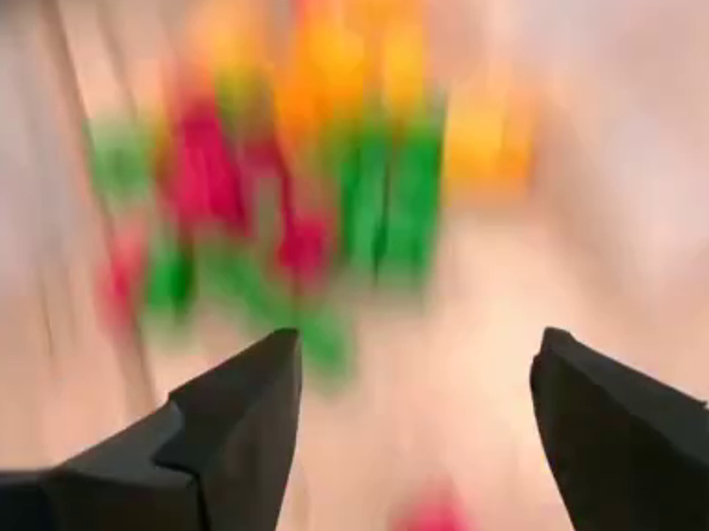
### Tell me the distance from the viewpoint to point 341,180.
~0.397 m

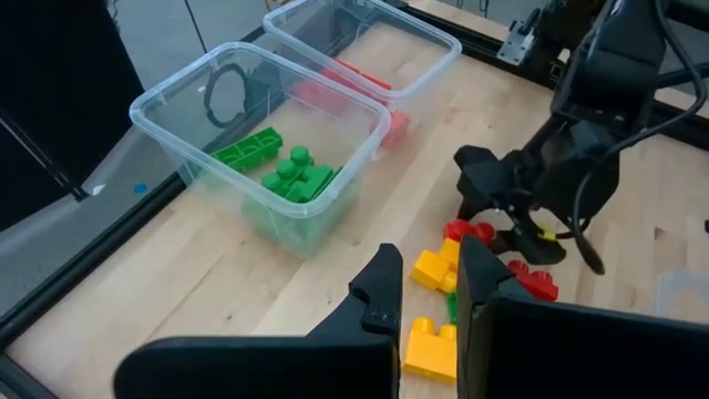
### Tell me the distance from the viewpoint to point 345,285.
~0.454 m

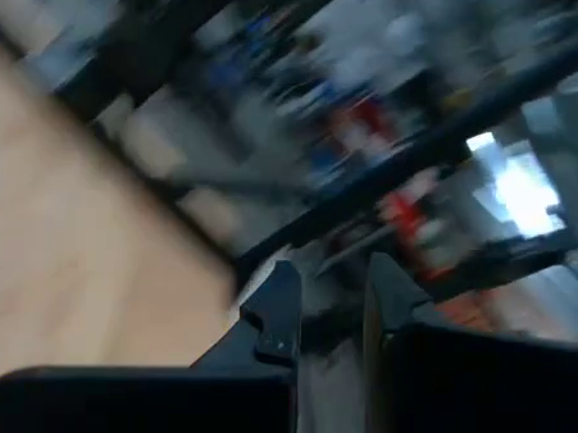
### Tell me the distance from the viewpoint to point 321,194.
~0.670 m

